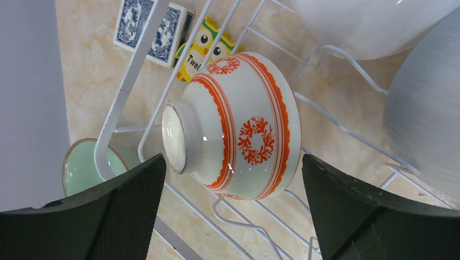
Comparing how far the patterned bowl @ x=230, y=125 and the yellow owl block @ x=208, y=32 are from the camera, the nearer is the patterned bowl.
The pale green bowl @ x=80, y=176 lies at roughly twenty-nine centimetres from the camera.
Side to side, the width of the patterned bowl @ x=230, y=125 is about nine centimetres.
